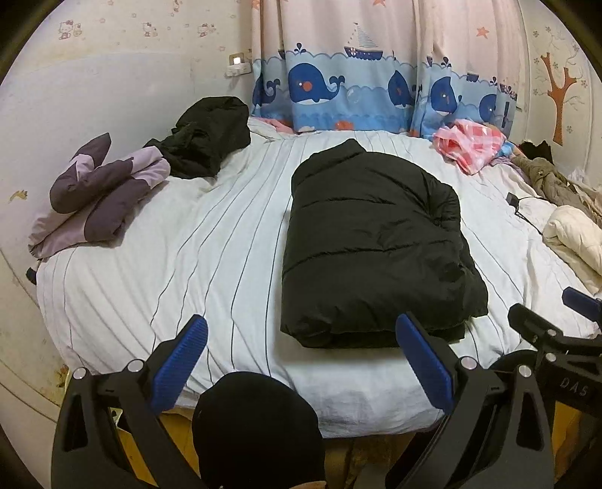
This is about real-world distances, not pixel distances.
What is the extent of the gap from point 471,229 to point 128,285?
72.9cm

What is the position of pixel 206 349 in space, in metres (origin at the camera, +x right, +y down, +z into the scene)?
(-0.127, 0.135, 0.273)

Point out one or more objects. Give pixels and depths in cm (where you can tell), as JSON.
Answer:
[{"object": "black puffer jacket", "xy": [373, 241], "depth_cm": 23.2}, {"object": "whale-print curtain", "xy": [361, 87], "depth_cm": 94.7}, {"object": "crumpled black garment", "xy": [205, 135], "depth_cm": 68.9}, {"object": "purple-and-lilac padded garment", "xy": [98, 196]}, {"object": "striped white bedsheet", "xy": [211, 256], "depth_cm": 43.0}]

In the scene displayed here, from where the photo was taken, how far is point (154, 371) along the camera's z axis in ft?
0.202

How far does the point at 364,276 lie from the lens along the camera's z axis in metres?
0.203

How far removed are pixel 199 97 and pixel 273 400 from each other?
1.573 metres

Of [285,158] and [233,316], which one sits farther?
[285,158]

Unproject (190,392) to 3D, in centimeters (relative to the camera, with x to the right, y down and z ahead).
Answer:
(-14.9, 19.3, 24.0)

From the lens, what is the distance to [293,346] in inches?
10.67

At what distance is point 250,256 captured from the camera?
43.0 centimetres

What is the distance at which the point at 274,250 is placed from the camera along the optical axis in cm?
44.1

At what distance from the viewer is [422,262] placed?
0.200 m

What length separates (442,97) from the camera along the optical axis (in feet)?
2.681

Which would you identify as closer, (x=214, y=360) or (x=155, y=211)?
(x=214, y=360)

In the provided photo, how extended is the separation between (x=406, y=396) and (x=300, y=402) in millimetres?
133

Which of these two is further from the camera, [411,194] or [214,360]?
[411,194]

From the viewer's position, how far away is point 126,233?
37.5 centimetres

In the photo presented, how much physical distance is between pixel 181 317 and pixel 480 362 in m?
0.445
